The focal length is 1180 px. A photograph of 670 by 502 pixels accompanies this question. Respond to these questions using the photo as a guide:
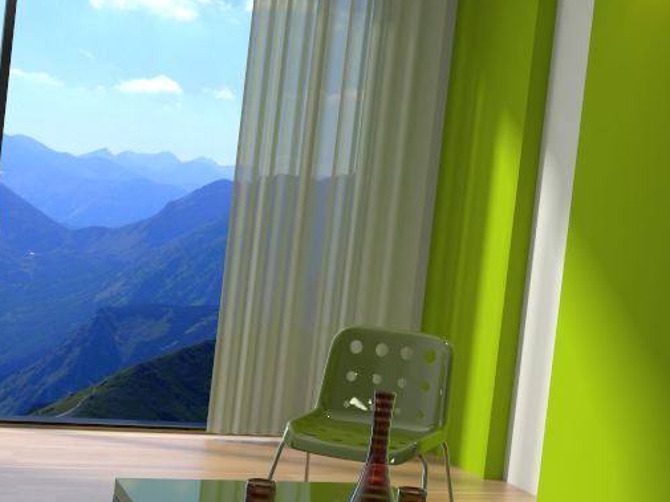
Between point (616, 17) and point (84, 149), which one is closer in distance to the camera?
point (616, 17)

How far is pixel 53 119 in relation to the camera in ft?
38.3

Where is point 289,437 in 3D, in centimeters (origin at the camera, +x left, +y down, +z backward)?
(14, 60, -378)

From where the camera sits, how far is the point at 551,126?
213 inches

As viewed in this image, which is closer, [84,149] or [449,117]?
[449,117]

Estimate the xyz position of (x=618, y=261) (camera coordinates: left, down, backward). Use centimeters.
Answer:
(-113, 4, -461)

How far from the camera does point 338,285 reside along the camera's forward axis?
19.7 feet

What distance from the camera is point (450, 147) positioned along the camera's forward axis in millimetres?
6188

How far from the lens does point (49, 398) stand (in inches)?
463

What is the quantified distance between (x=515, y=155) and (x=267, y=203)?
1247 millimetres

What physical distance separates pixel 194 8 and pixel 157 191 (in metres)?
1.86

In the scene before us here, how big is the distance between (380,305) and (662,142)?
6.81 feet

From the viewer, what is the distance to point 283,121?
588 centimetres

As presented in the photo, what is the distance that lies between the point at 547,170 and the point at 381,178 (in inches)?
38.3

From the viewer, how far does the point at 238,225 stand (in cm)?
582

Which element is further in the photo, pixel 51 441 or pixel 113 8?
pixel 113 8

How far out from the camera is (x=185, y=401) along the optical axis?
39.2 feet

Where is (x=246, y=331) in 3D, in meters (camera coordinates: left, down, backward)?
(0.44, 0.40, -5.85)

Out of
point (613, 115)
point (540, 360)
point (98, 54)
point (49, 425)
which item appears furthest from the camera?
point (98, 54)

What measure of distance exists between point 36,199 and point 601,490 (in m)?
8.23

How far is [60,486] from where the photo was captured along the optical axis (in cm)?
453

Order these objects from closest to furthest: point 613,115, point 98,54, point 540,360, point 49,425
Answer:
1. point 613,115
2. point 540,360
3. point 49,425
4. point 98,54

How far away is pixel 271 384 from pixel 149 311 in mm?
6160
